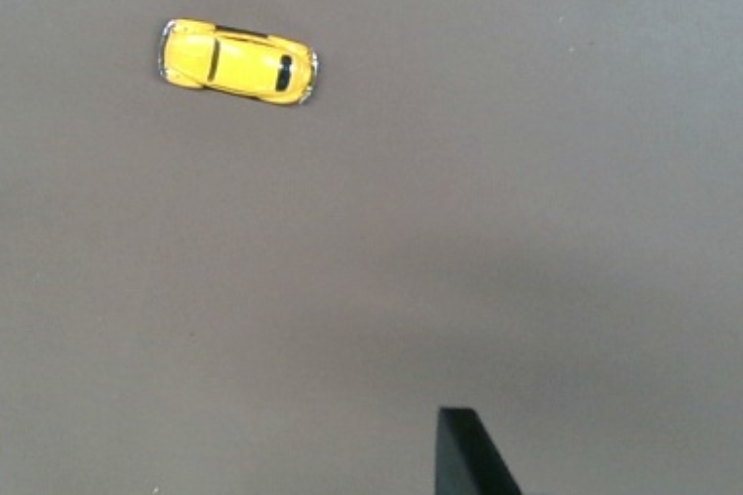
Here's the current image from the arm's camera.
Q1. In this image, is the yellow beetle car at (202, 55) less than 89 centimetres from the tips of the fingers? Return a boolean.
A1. True

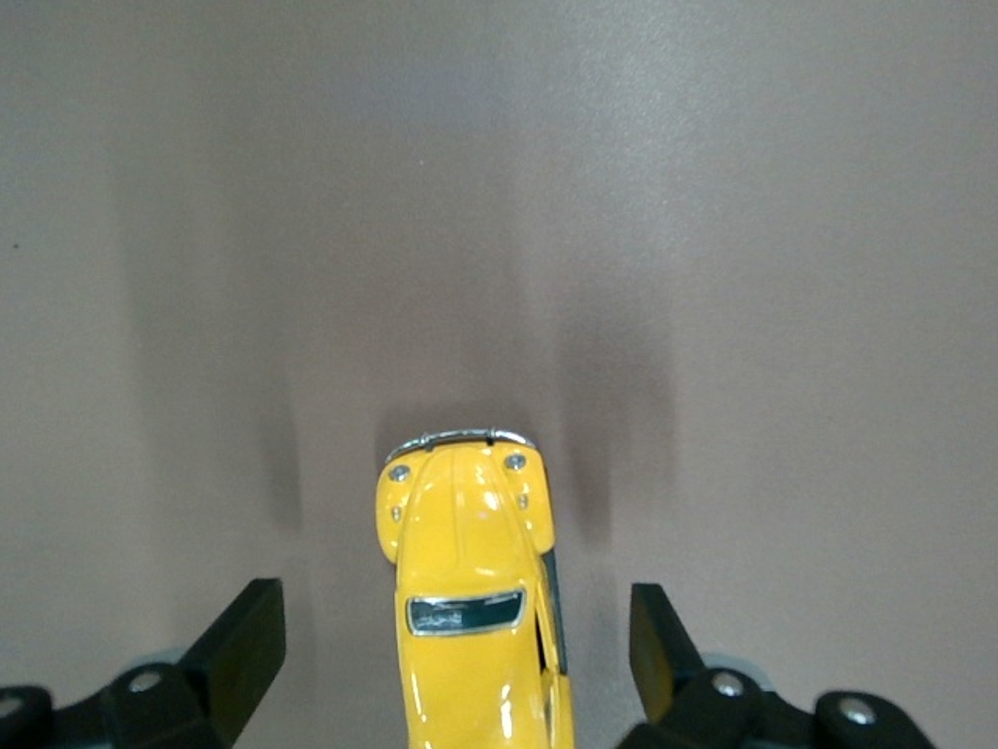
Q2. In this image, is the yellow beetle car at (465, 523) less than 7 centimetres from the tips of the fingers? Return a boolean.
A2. True

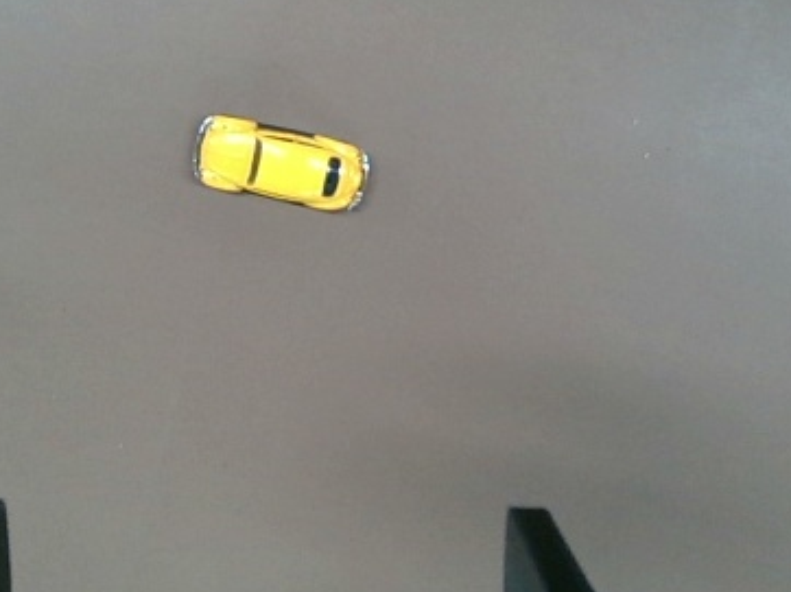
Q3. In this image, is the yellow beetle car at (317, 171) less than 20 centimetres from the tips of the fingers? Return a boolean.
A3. False

